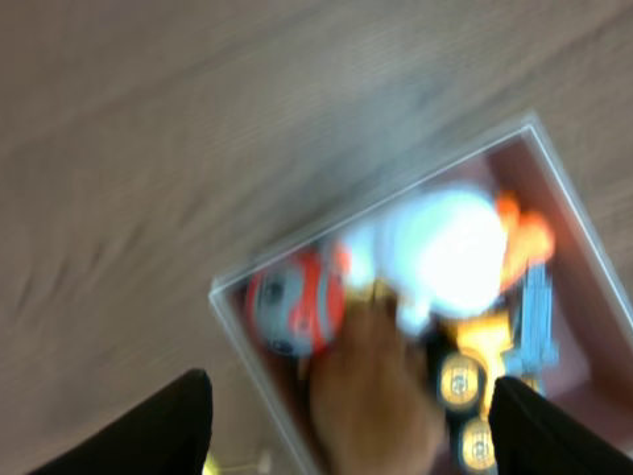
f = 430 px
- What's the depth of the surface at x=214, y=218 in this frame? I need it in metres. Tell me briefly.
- I'd say 0.323 m.
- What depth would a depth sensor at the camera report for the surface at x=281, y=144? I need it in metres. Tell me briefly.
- Its depth is about 0.315 m.
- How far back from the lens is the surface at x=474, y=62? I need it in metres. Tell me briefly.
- About 0.297 m.
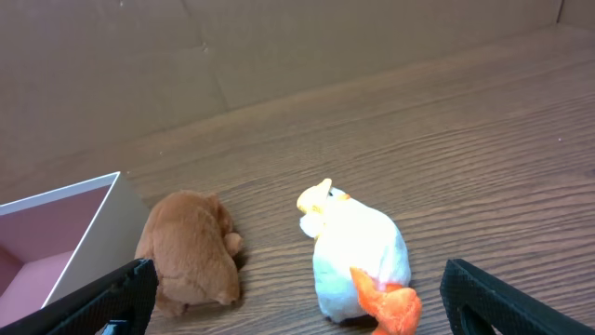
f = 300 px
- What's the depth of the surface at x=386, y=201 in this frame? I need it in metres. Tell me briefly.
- I'd say 0.327 m.
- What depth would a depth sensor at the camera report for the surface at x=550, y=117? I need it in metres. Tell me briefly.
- Its depth is about 0.368 m.
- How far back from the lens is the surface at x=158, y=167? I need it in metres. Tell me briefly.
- About 0.507 m.
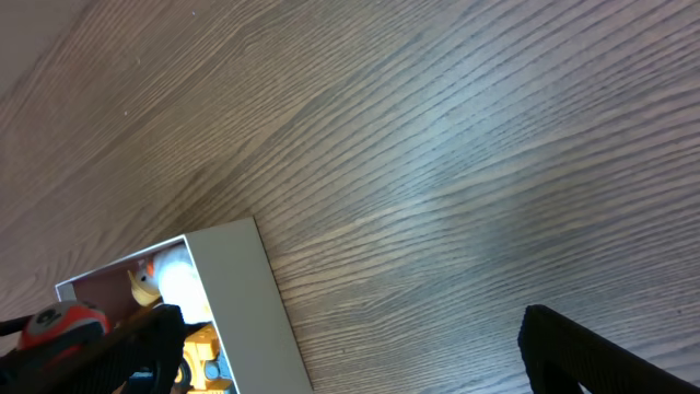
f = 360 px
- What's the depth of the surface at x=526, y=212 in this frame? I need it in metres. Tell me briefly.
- I'd say 0.272 m.
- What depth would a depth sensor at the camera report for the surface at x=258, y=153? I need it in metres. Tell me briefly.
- Its depth is about 0.357 m.
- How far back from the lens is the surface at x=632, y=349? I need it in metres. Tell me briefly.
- About 0.255 m.
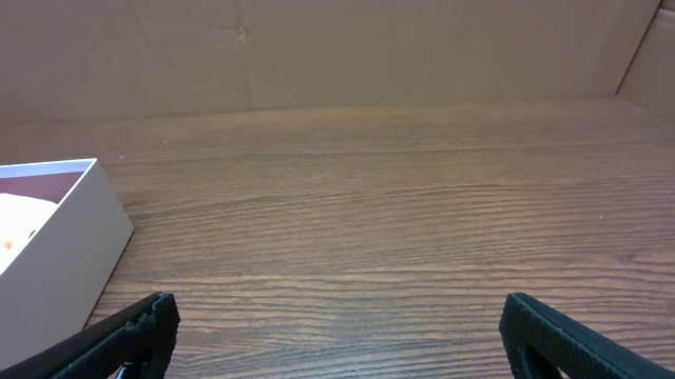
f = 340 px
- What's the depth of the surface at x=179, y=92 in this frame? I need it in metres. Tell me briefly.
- I'd say 0.591 m.
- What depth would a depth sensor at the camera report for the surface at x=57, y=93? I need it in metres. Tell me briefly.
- Its depth is about 0.582 m.
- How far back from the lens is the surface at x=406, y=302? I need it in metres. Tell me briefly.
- About 0.289 m.
